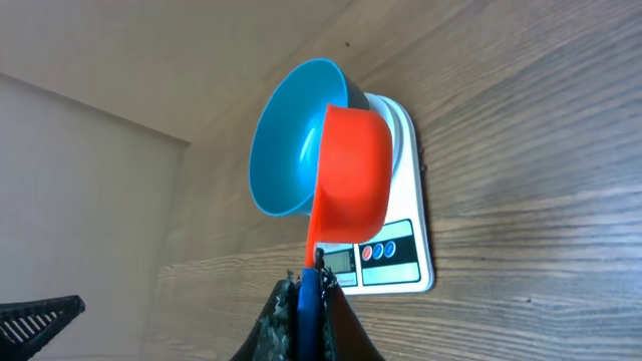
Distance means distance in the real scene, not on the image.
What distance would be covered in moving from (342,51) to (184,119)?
0.523 m

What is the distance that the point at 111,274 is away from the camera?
33.82 inches

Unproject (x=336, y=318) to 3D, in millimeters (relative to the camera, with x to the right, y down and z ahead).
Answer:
(4, 30, 69)

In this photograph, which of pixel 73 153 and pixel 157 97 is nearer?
pixel 157 97

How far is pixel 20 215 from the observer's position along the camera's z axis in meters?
0.749

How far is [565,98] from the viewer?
0.795 feet

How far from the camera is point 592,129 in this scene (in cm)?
22.4

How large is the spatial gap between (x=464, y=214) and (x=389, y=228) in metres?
0.068

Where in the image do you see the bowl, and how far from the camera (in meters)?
(286, 141), 0.409 meters

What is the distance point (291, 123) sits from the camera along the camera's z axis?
40.5 centimetres

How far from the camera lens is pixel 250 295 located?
0.507 meters

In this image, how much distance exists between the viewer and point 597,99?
0.227m

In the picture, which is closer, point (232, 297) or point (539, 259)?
point (539, 259)

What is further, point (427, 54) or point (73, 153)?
point (73, 153)

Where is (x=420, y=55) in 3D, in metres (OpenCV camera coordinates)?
(0.115, -0.139, 0.366)

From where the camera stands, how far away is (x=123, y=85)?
28.43 inches

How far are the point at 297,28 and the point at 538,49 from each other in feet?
1.315

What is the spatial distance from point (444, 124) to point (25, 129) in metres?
0.925
